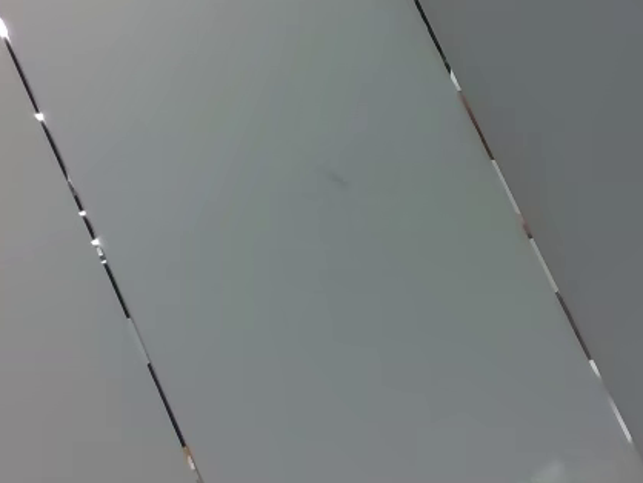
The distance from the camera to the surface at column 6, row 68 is 879mm.
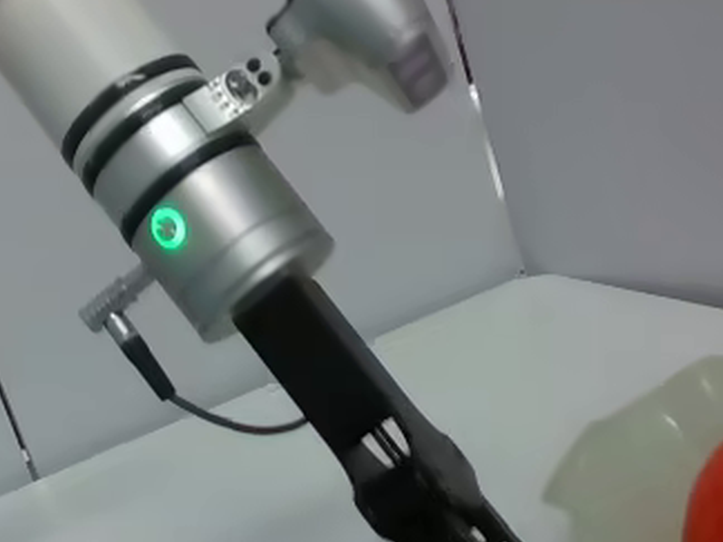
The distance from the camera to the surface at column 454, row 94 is 1035mm.
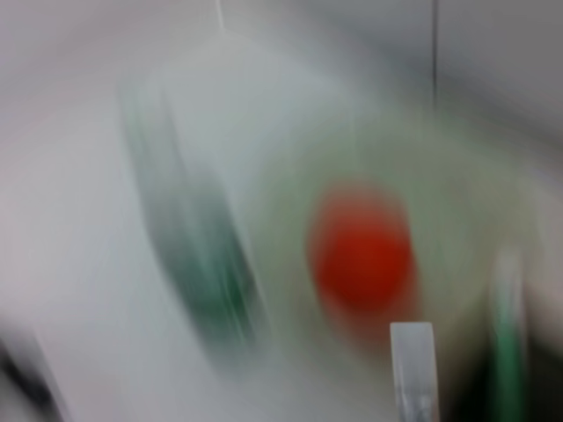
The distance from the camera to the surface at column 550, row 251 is 415mm.
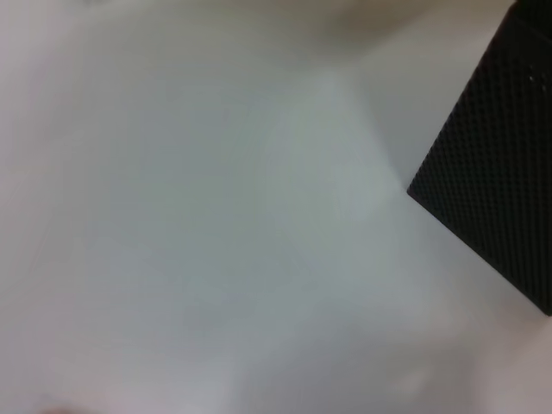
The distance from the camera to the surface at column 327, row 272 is 206mm.
